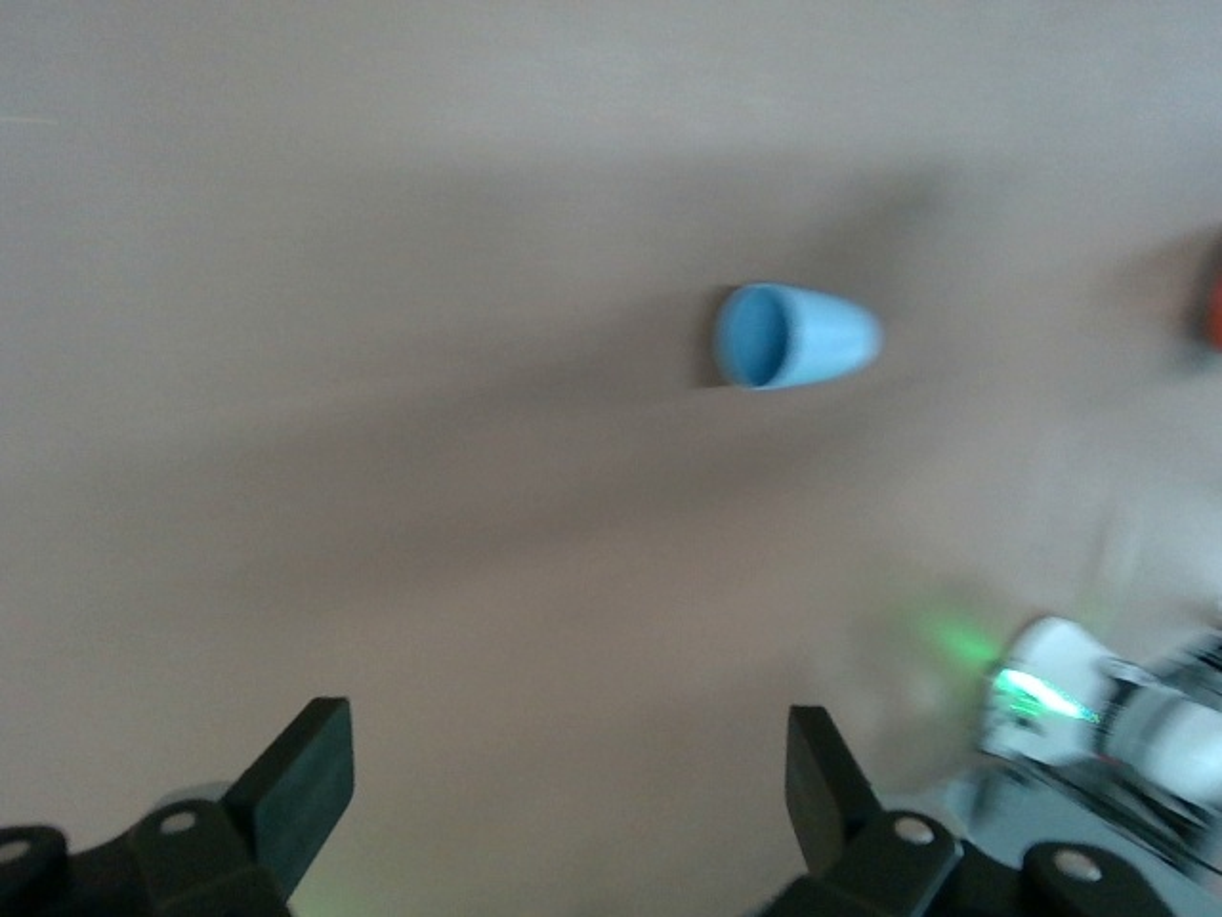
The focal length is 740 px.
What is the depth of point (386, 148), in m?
0.416
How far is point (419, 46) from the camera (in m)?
0.407
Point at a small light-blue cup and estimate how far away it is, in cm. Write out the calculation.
Position in the image: (783, 335)
Edges: (799, 289), (799, 384)
Span in pixels = 384 - 289 = 95 px
Actual span ≈ 7.1 cm
Depth = focal length × actual span / span in pixels = 740 × 7.1 / 95 = 55.3 cm
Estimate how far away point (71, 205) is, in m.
0.355
